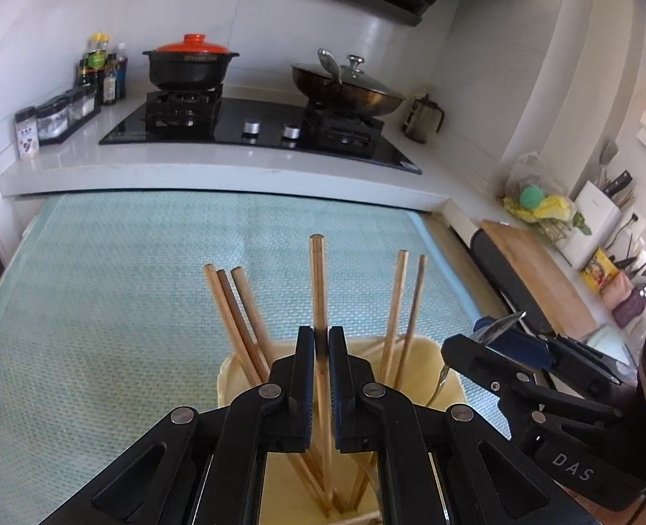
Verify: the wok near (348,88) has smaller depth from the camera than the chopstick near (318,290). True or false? False.
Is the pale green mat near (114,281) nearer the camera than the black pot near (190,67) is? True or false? True.
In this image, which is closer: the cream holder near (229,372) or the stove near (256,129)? The cream holder is the nearer one.
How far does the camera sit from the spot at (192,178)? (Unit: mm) Approximately 432 millimeters.
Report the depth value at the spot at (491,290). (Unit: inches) Its depth is about 19.4 inches.
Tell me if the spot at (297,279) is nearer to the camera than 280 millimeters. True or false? False.
